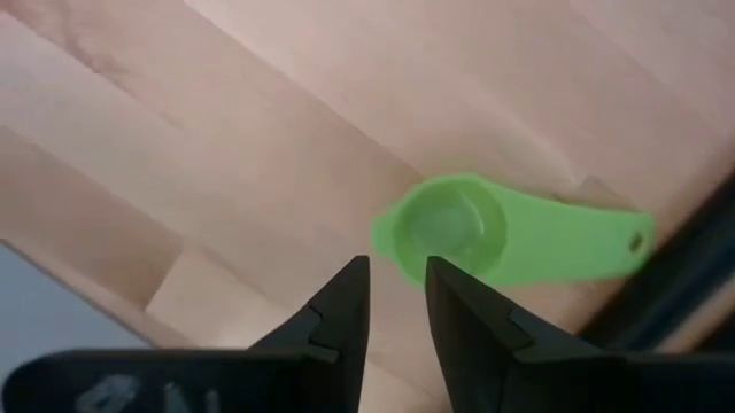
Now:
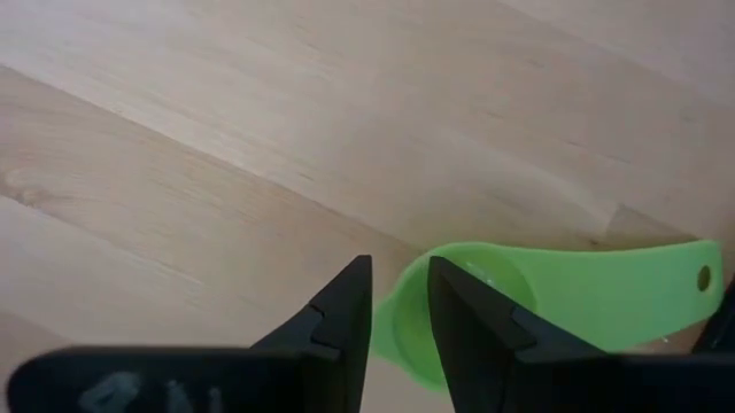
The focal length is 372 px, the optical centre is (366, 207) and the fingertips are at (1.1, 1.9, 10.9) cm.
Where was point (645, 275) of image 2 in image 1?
[592, 229]
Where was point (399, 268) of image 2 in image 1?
[404, 188]
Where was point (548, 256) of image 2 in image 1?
[524, 198]
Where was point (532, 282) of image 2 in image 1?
[508, 217]
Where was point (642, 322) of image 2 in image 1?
[580, 264]
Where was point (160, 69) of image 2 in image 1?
out of view
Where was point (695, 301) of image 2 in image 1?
[622, 256]
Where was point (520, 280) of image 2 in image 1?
[498, 212]
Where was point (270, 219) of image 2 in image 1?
[305, 128]
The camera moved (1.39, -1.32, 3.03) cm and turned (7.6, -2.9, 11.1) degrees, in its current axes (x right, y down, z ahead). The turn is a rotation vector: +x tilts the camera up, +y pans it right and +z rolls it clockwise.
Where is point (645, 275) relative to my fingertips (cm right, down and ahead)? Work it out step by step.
Same point in image 1: (592, 229)
Lens distortion: small
With the camera's turn undone = (592, 229) rotated by (-7.6, 2.9, -11.1) degrees = (626, 232)
Shift in y = 232 - 275 = -43 px
Pixels from centre = 232 - 207 = 25 px
Depth = (focal length * move down - pixels from centre * move ahead) / shift = (372 * (-1.32) - 25 * 3.03) / (-43) = (-491.04 - 75.75) / (-43) = -566.79 / (-43) = 13.2 cm
Right of the camera = (x - centre x) * depth / focal length = (645 - 366) * 13.2 / 372 = 9.9 cm
Down from the camera = (y - centre y) * depth / focal length = (275 - 207) * 13.2 / 372 = 2.4 cm
Offset = (right, down, depth) - fingertips = (9.9, 2.4, 13.2) - (1.1, 1.9, 10.9) = (8.8, 0.5, 2.3) cm
Between the fingers? no
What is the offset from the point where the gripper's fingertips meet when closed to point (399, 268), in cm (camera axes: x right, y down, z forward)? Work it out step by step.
Same point in image 1: (404, 188)
Lens distortion: small
With the camera's turn undone = (404, 188) rotated by (-7.6, 2.9, -11.1) degrees = (423, 228)
Shift in y = 228 - 268 = -40 px
Pixels from centre = 228 - 207 = 21 px
Depth = (focal length * move down - pixels from centre * move ahead) / shift = (372 * (-1.32) - 21 * 3.03) / (-40) = (-491.04 - 63.63) / (-40) = -554.67 / (-40) = 13.9 cm
Right of the camera = (x - centre x) * depth / focal length = (399 - 366) * 13.9 / 372 = 1.2 cm
Down from the camera = (y - centre y) * depth / focal length = (268 - 207) * 13.9 / 372 = 2.3 cm
Offset = (right, down, depth) - fingertips = (1.2, 2.3, 13.9) - (1.1, 1.9, 10.9) = (0.1, 0.4, 3.0) cm
Between the fingers? no
